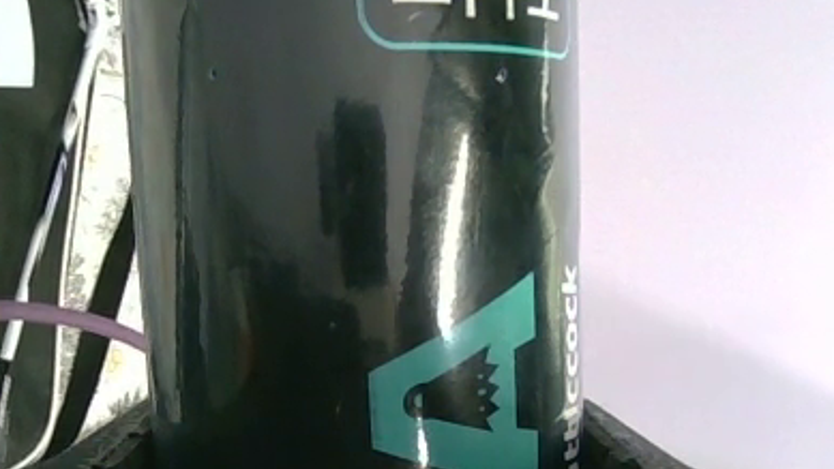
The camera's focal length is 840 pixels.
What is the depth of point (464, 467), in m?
0.10
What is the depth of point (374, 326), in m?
0.10
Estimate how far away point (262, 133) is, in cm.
9.3
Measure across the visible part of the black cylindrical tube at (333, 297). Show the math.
True span ≈ 5.6 cm
Endpoints: (144, 302), (575, 292)
Span in the image = sqrt((575 - 144)^2 + (302 - 292)^2) = 431 px
